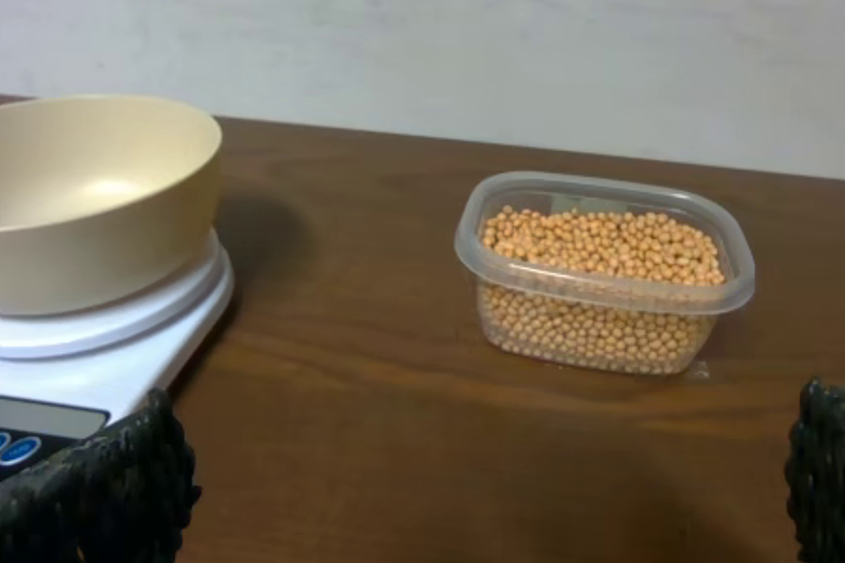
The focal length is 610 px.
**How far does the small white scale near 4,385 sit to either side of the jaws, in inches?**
9.1 in to the left

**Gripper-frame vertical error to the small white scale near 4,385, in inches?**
4.5 in down

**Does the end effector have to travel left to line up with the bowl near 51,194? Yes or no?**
yes

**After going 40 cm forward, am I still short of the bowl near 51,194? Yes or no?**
no

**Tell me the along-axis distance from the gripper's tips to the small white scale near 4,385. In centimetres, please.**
around 16.3 cm

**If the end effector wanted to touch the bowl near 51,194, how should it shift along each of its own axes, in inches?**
10.7 in to the left, 2.5 in down and 11.2 in forward

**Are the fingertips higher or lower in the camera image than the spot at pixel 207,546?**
higher

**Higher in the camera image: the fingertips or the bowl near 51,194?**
the bowl near 51,194

